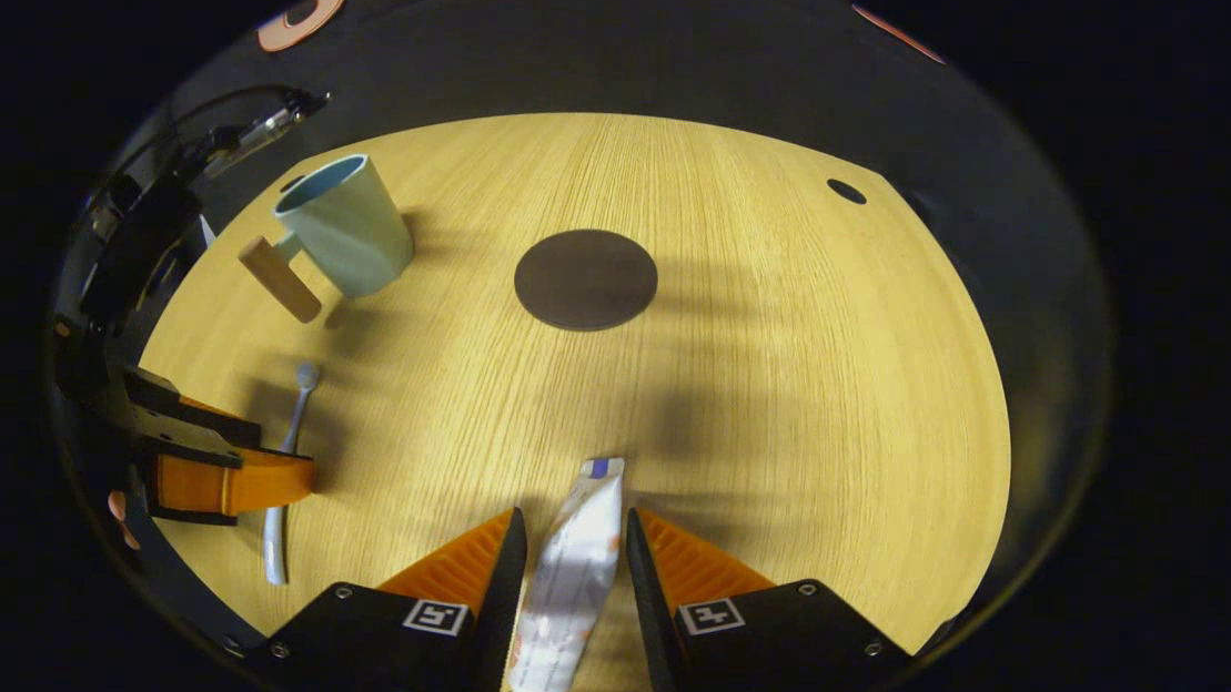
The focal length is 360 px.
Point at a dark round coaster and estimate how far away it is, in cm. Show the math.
Location: (585, 274)
Edges: (514, 280), (656, 280)
Span in pixels = 656 - 514 = 142 px
Actual span: about 8.7 cm
Distance from the camera = focal length * actual span / span in pixels = 360 * 8.7 / 142 = 22.1 cm
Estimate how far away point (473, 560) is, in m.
0.101
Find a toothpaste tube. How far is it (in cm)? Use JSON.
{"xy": [575, 568], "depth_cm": 11.6}
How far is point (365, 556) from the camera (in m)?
0.136
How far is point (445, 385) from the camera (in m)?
0.181
